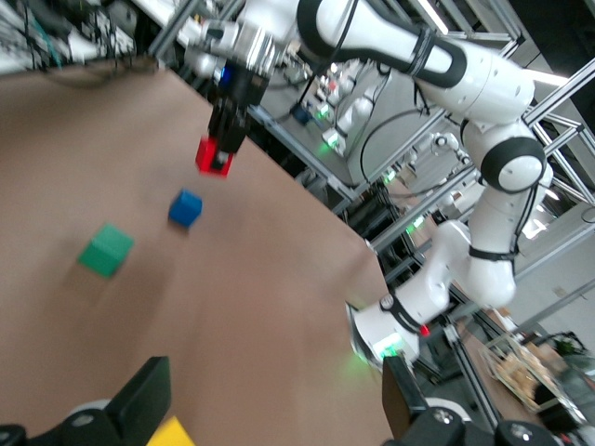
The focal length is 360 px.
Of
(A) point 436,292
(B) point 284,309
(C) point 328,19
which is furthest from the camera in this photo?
(A) point 436,292

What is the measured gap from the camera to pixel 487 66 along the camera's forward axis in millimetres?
575

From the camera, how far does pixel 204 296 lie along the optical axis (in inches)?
26.18

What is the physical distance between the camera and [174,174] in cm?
88.3

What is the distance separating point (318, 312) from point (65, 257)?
585mm

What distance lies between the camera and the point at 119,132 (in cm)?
83.4

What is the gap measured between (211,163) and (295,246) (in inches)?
20.67

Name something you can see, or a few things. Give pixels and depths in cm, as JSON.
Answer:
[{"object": "red block", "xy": [205, 157], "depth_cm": 60.9}, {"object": "blue cube", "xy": [186, 208], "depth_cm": 73.5}]

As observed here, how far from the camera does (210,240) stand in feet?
2.62

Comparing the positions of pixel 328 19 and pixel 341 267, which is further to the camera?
pixel 341 267

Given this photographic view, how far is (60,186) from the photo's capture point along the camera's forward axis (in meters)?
0.60

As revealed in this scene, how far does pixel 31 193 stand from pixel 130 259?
174 mm

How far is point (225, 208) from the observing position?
0.95m

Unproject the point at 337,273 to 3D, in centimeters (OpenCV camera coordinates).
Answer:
(12.0, 15.3, 118.4)

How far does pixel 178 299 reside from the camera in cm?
61.4

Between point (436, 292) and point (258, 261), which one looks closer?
point (258, 261)

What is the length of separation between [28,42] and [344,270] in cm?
104.3

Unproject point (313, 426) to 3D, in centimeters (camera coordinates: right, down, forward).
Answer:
(2.4, 35.5, 63.5)
